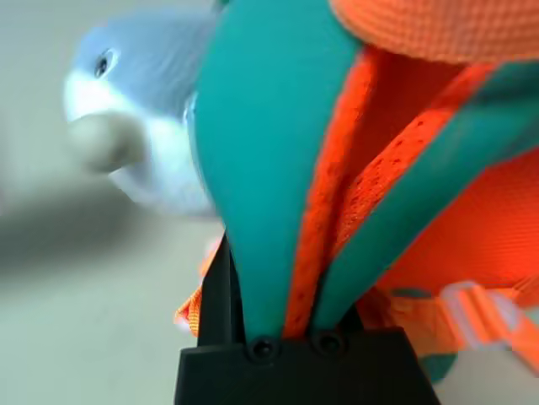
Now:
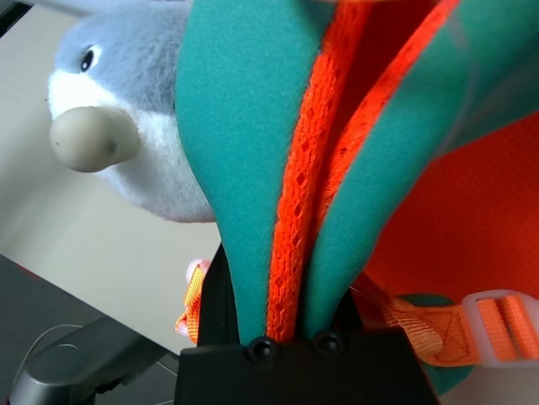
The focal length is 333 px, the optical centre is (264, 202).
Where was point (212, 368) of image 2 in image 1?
on the gripper
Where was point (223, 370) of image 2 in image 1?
on the gripper
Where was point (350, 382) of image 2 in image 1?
on the gripper
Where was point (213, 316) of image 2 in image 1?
on the gripper
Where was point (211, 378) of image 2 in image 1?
on the gripper
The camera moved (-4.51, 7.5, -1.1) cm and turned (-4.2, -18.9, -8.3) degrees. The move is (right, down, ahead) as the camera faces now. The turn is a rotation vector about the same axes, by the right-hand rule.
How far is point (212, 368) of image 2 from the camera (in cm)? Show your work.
Same point in image 1: it moves with the camera, so can't triangulate
Estimated depth: about 6.5 cm
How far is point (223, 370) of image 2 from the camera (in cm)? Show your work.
Same point in image 1: it moves with the camera, so can't triangulate
Estimated depth: about 6.4 cm
